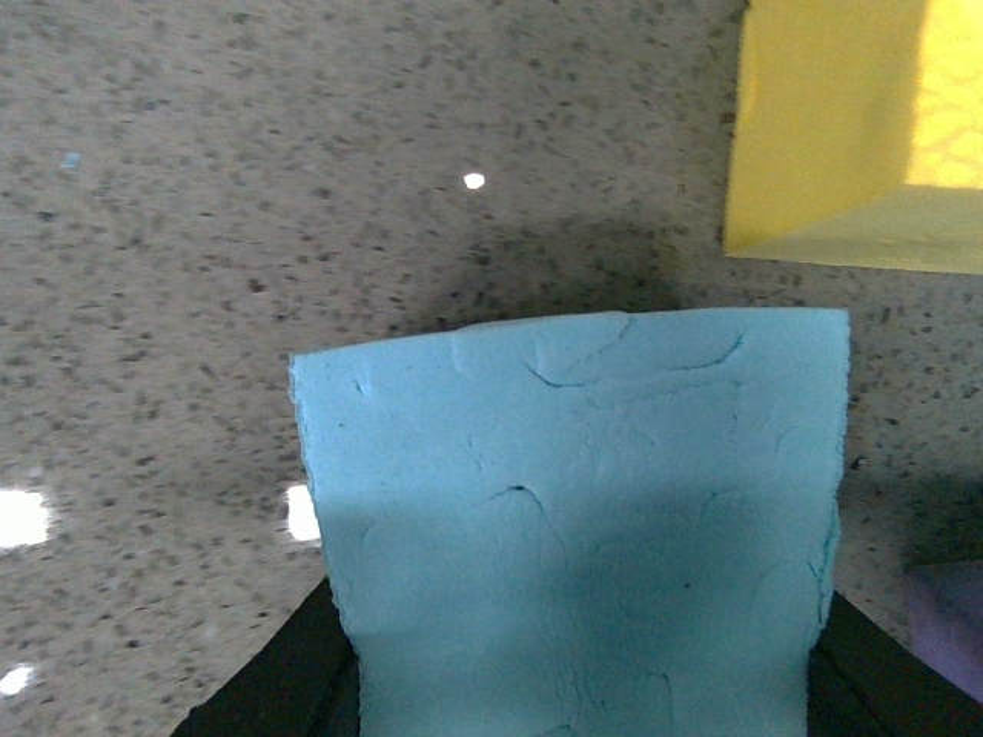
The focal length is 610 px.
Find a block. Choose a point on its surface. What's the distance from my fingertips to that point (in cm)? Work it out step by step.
Where the fingertips would meet: pixel (540, 513), depth ≈ 10.0 cm
Block: pixel (578, 521), depth ≈ 6.8 cm
Ahead = object depth - fingertip depth = 6.8 - 10.0 = -3.2 cm
Right of the fingertips ≈ 0.2 cm
Down from the fingertips ≈ -0.6 cm
Total distance = sqrt(ahead^2 + right^2 + down^2) = sqrt((-3.2)^2 + 0.2^2 + (-0.6)^2) = 3.3 cm
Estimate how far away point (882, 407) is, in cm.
12.4
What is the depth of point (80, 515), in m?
0.136
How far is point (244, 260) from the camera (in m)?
0.129
